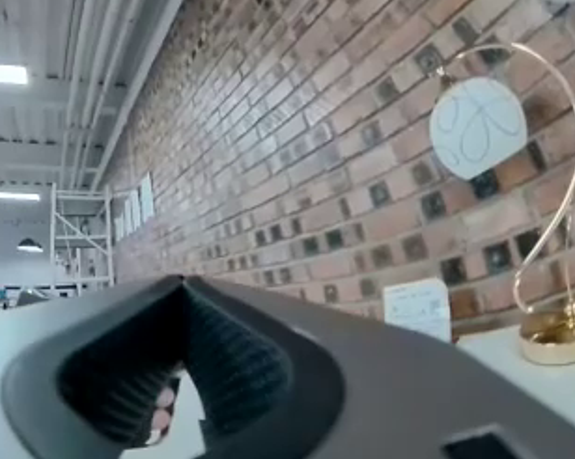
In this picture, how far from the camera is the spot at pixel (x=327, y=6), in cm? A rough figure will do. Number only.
59
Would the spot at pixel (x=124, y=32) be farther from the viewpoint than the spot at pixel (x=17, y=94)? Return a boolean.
false
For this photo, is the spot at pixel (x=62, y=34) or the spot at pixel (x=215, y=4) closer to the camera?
spot at pixel (x=215, y=4)
